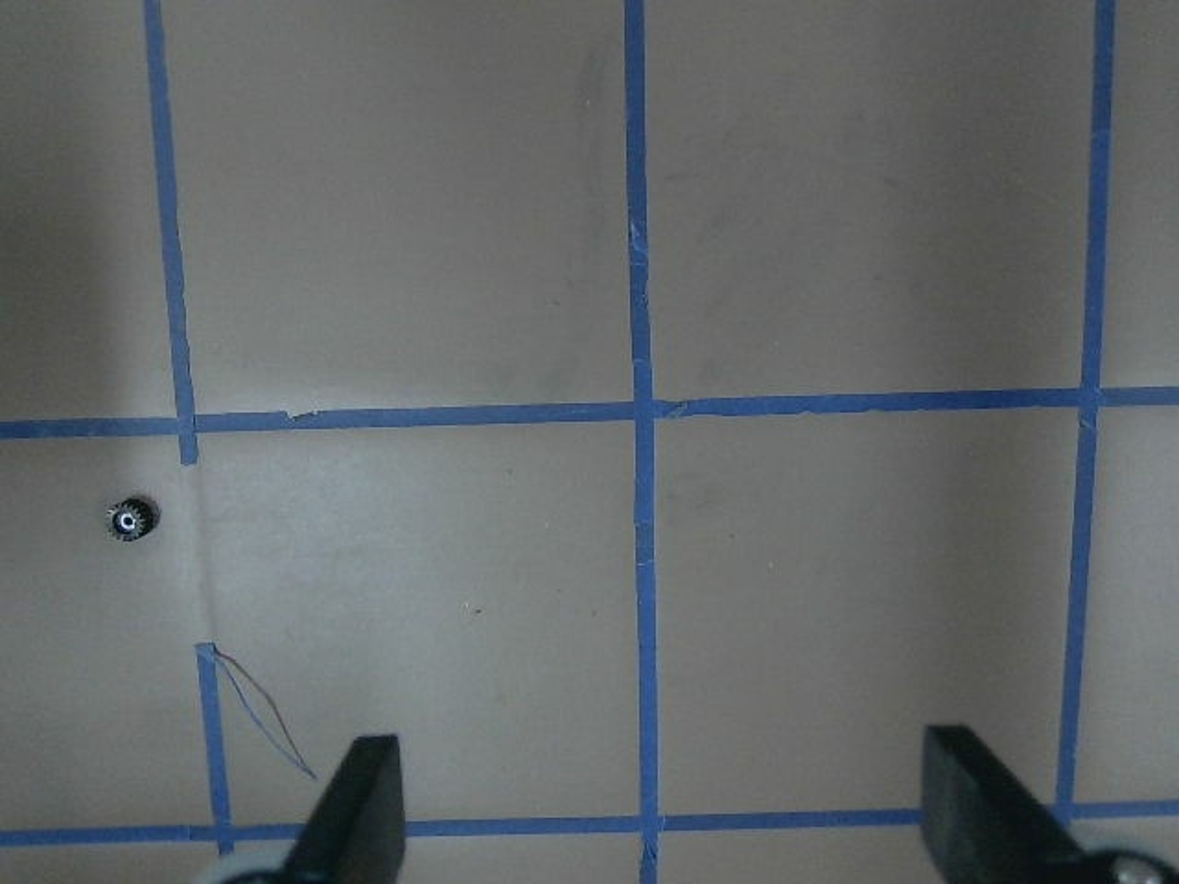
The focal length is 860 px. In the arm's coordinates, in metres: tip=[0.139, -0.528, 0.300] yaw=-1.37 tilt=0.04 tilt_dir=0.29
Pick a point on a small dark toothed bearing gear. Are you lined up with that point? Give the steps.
Small dark toothed bearing gear: pixel (133, 516)
Going straight down, the gripper lands at: (619, 509)
Gap right in the image ~ -0.262 m
Gap up in the image ~ 0.002 m
Image right, in the arm's axes = (cos(yaw), sin(yaw)) = (cos(-1.37), sin(-1.37)) = (0.199, -0.980)
Image up, in the arm's axes = (-sin(yaw), cos(yaw)) = (0.980, 0.199)
Move = gap right * image right + gap up * image up = -0.262 * (0.199, -0.980) + 0.002 * (0.980, 0.199) = (-0.050, 0.257) m
Target = tip + move = (0.139, -0.528) + (-0.050, 0.257) = (0.089, -0.271) m
Distance to move = sqrt((-0.050)**2 + 0.257**2) = 0.262 m
Lined up (within 0.02 m)? 0.262 >= 0.02, so no
